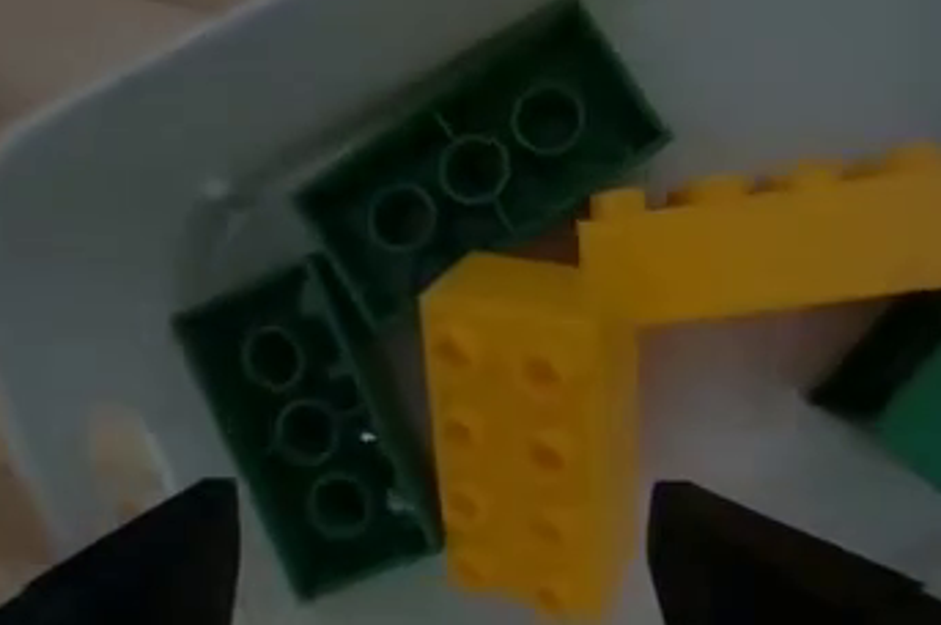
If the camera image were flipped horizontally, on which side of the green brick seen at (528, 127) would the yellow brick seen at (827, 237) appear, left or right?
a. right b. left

b

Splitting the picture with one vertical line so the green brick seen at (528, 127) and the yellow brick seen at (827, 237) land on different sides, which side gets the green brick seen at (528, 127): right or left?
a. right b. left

b

